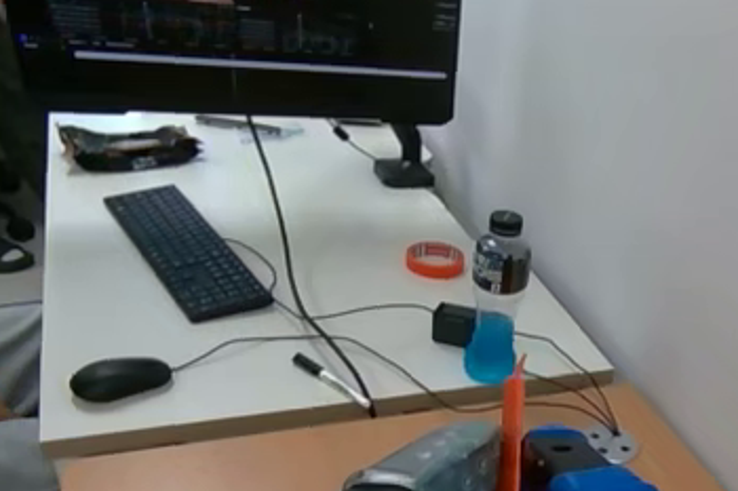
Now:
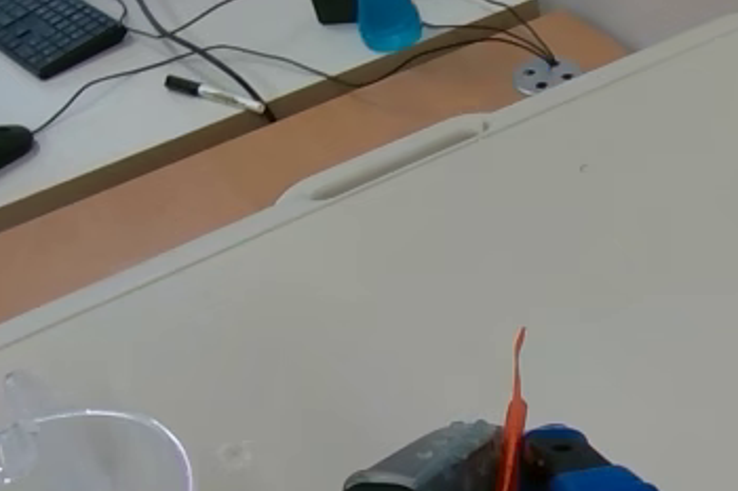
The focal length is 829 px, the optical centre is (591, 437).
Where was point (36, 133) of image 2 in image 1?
[175, 371]
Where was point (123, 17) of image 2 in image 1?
[272, 288]
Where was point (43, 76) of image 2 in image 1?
[193, 320]
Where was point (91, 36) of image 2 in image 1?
[244, 298]
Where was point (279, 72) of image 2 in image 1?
[389, 375]
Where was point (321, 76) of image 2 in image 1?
[423, 390]
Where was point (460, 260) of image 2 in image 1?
out of view
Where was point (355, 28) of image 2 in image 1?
[461, 354]
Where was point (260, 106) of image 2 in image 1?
[366, 402]
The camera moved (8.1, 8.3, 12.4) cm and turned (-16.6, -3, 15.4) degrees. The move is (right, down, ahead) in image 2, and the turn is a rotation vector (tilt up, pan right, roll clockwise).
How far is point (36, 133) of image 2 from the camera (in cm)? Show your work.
In image 1: (175, 371)
Lens distortion: too large to triangulate
Estimated depth ~ 82.8 cm
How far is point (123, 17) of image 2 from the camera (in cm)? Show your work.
In image 1: (272, 288)
Lens distortion: too large to triangulate
Estimated depth ~ 96.7 cm
